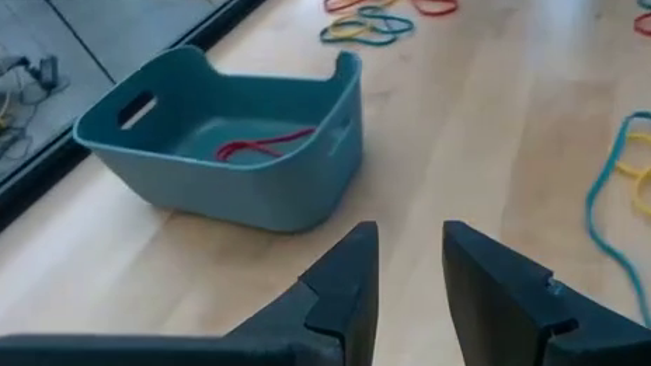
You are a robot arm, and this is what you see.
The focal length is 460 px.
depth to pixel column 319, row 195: 23.0 centimetres
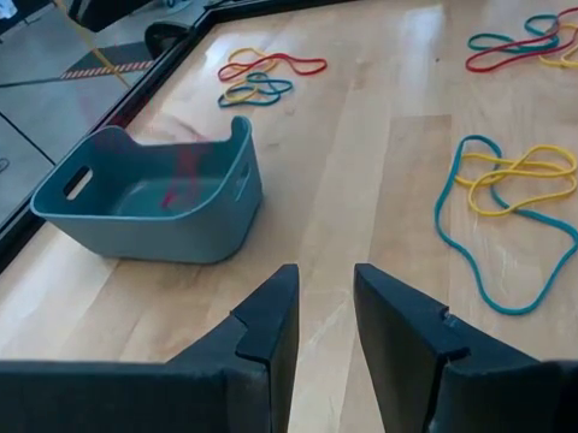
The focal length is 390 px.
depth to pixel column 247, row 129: 26.6 centimetres
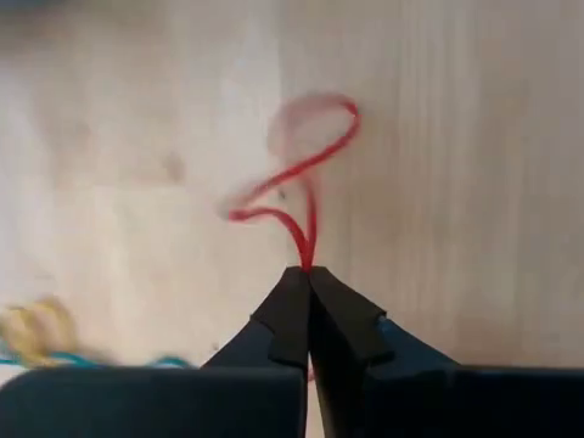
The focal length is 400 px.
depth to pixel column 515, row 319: 16.6 centimetres
